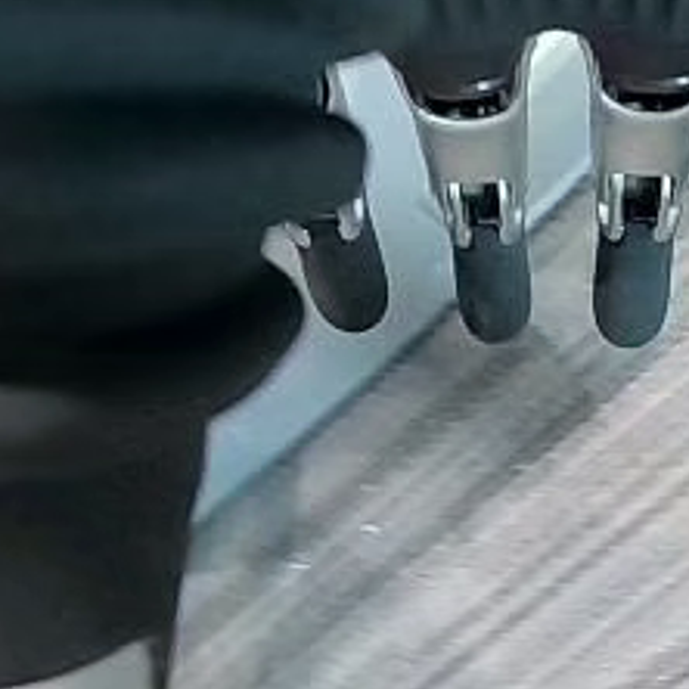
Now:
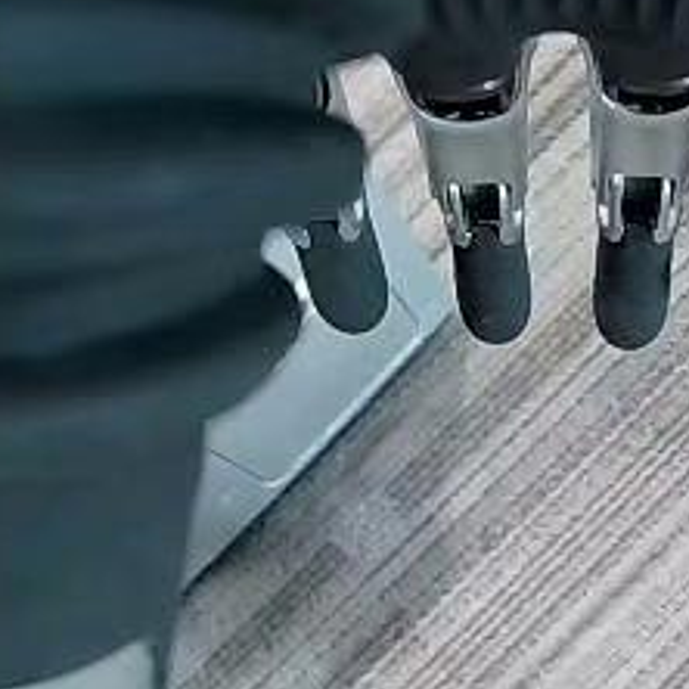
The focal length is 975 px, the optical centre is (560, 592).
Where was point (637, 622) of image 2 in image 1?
out of view
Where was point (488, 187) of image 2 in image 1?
on the gripper
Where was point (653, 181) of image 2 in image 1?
on the gripper
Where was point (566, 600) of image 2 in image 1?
out of view
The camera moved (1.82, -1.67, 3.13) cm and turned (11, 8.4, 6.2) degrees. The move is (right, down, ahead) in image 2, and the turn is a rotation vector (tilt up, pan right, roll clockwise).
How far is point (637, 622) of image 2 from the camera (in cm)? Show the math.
Same point in image 1: out of view, so can't triangulate
Depth by eye: about 58.1 cm
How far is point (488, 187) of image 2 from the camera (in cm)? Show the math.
Same point in image 1: it moves with the camera, so can't triangulate
Depth by eye: about 15.9 cm
